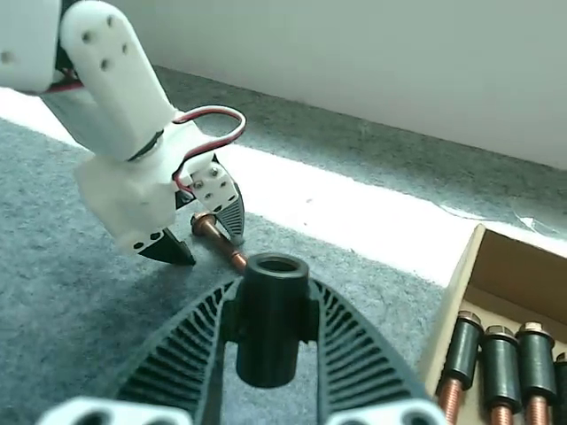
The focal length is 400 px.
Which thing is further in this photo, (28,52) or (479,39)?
(479,39)

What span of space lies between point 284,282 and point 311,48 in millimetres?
390

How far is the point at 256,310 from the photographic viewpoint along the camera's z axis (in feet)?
0.401

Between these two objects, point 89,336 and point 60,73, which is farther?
point 89,336

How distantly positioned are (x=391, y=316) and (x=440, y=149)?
9.43 inches

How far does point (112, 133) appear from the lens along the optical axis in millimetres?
171

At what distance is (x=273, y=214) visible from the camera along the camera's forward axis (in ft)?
1.061

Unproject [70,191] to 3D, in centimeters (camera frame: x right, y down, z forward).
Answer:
(-18.0, -1.7, 32.4)

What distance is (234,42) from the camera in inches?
18.97

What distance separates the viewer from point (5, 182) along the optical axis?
1.065 feet

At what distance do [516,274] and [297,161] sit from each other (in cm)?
21.1

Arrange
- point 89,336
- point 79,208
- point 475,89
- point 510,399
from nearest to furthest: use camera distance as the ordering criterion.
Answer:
point 510,399, point 89,336, point 79,208, point 475,89

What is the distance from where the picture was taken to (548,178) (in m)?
0.401

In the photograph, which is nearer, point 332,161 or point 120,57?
point 120,57

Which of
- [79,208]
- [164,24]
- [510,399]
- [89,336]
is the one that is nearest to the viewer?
[510,399]

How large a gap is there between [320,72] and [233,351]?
0.344m

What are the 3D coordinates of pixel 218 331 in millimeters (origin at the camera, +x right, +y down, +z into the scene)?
(-19, 30, 102)

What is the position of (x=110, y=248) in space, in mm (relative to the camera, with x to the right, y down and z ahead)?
(-128, 25, 280)

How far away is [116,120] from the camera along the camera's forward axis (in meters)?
0.166

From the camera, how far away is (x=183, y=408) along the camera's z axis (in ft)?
0.255

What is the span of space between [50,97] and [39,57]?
0.026 m

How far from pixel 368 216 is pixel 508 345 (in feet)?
0.465

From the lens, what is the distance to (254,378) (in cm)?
12.6
